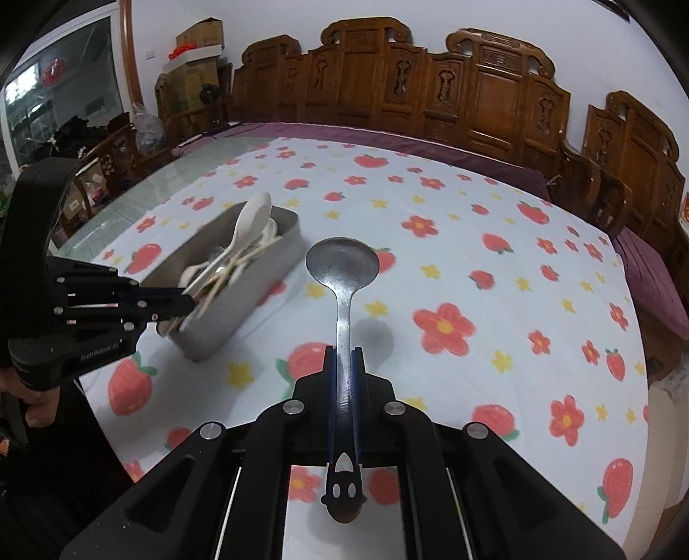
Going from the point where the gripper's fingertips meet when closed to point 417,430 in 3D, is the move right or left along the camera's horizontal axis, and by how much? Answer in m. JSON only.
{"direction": "right", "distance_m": 0.021}

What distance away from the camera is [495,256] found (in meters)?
0.34

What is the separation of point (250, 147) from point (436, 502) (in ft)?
2.92

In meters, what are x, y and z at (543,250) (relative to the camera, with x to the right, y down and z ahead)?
(0.336, -0.067, 0.349)

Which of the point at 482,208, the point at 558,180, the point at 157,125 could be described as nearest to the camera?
the point at 482,208

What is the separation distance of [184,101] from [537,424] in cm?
225.2

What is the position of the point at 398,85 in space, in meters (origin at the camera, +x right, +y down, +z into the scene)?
(0.269, -1.003, 0.992)

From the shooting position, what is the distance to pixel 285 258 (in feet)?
1.01

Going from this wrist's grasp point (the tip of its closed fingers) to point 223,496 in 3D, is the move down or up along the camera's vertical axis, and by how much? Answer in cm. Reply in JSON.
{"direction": "down", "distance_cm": 1.9}

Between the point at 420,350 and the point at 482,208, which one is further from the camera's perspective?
the point at 482,208

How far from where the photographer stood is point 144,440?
0.582 feet

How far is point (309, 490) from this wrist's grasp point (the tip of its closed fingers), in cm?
12.9

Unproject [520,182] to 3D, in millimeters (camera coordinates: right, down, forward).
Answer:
(672, -410, 780)

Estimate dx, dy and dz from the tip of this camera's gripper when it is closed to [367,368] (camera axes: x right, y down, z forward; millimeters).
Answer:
(22, 36, 111)

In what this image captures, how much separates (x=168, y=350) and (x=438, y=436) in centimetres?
29.5

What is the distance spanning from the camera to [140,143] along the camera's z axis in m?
1.22

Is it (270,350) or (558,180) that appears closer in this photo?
(270,350)

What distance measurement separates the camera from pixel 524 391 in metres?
0.21

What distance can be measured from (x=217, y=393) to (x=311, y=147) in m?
0.66

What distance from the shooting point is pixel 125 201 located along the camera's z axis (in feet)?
1.87

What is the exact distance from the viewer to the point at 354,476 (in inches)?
2.97

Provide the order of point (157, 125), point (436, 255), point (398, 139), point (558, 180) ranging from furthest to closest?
point (157, 125) → point (398, 139) → point (558, 180) → point (436, 255)

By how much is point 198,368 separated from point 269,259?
14.0 cm

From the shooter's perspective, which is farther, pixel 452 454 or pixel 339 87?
pixel 339 87

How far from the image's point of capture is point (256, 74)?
1295 mm

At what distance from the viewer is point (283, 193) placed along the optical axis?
18.48 inches

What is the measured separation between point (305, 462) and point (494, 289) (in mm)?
311
